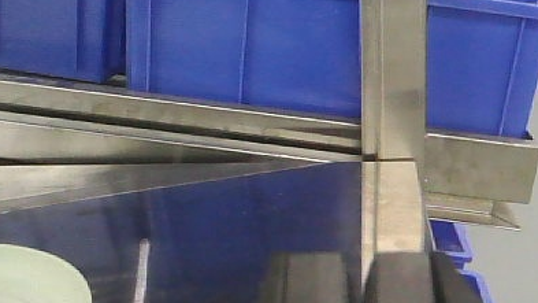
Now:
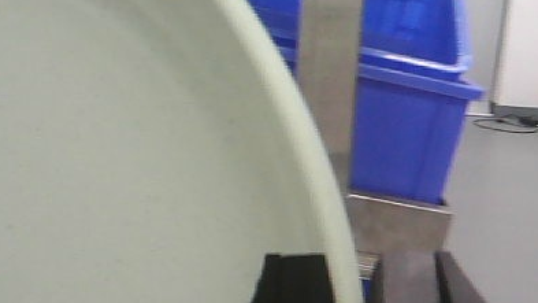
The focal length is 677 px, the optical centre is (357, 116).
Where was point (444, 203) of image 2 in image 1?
[529, 137]
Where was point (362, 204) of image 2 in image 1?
[440, 144]
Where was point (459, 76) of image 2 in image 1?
out of view
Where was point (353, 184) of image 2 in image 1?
[430, 123]
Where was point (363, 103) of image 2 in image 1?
[434, 34]
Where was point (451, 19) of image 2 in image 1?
out of view
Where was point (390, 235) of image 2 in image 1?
[473, 173]
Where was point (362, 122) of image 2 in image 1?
[434, 55]
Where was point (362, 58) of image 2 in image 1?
out of view
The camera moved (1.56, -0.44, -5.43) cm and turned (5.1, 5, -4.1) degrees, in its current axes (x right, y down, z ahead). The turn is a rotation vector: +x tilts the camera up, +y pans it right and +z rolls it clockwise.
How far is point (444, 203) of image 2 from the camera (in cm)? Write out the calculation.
Same point in image 1: (529, 137)
Lens distortion: small
Corrected for the turn = (529, 137) rotated by (-5.1, -5, 4.1) degrees = (464, 207)
Parallax in x = 464 − 444 = 20 px
Pixels from centre = 464 − 357 = 107 px
Depth = (focal length × move right − pixels from centre × move ahead) ÷ parallax = (677 × 1.56 − 107 × (-5.43)) ÷ 20 = (1056.12 − (-581.01)) ÷ 20 = 1637.13 ÷ 20 = 81.9 cm
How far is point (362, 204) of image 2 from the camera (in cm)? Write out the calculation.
Same point in image 1: (440, 144)
Lens distortion: small
Corrected for the turn = (440, 144) rotated by (-5.1, -5, 4.1) degrees = (377, 208)
Parallax in x = 377 − 362 = 15 px
Pixels from centre = 377 − 357 = 20 px
Depth = (focal length × move right − pixels from centre × move ahead) ÷ parallax = (677 × 1.56 − 20 × (-5.43)) ÷ 15 = (1056.12 − (-108.6)) ÷ 15 = 1164.72 ÷ 15 = 77.6 cm
